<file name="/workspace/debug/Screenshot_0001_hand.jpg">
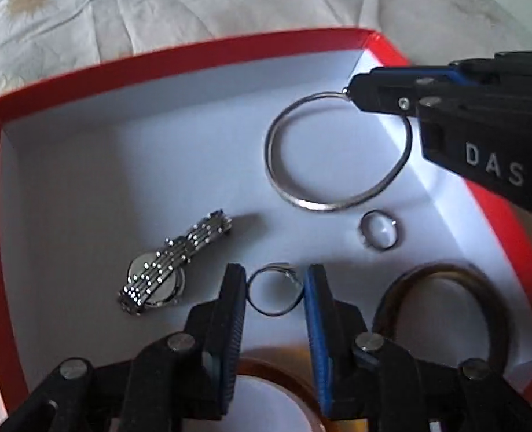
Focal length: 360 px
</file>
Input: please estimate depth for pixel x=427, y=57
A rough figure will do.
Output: 21 centimetres
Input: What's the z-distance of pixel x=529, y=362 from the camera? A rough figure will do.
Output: 13 centimetres
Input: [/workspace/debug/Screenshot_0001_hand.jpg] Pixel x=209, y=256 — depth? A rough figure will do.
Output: 14 centimetres
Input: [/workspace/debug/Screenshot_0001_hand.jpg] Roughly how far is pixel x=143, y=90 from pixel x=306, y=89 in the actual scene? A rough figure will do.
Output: 9 centimetres
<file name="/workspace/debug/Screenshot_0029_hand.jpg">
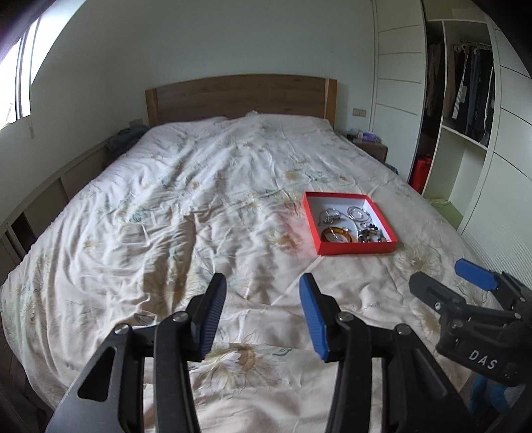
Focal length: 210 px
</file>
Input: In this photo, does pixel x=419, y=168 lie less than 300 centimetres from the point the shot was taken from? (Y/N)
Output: Y
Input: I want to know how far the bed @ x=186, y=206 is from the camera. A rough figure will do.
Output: 55 centimetres
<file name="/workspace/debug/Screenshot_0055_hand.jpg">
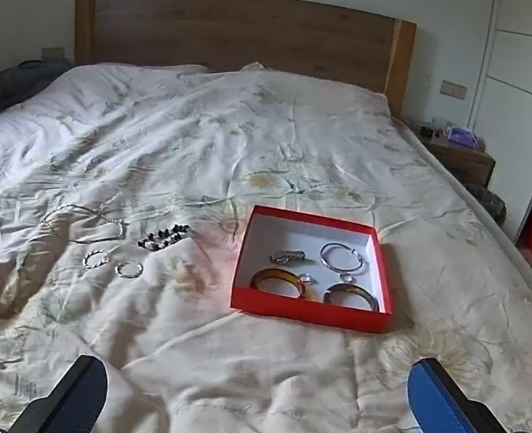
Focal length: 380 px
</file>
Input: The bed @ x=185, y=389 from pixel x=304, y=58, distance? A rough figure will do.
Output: 187 centimetres
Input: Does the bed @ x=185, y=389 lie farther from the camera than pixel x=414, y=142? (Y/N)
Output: N
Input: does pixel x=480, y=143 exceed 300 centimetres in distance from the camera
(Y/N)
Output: N
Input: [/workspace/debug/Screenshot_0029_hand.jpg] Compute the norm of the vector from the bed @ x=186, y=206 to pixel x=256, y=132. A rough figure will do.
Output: 93 centimetres
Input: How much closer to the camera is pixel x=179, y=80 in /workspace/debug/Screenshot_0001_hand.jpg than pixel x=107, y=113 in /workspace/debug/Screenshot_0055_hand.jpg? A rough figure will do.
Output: 105 centimetres
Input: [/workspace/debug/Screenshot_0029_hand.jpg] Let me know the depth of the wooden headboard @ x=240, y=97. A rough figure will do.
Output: 163 centimetres
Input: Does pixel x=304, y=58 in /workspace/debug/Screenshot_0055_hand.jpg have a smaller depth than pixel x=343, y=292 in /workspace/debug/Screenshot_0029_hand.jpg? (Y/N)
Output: N
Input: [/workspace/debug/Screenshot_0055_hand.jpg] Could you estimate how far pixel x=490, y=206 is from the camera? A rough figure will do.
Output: 167 centimetres
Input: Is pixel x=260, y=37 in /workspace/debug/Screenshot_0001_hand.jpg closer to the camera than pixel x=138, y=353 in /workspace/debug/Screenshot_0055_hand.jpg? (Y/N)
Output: Y
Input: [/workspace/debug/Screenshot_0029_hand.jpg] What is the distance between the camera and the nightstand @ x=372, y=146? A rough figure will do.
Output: 168 centimetres
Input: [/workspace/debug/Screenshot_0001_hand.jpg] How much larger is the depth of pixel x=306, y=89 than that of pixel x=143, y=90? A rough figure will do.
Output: 4 centimetres
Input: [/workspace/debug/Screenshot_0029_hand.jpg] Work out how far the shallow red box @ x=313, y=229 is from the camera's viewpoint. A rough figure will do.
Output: 45 centimetres
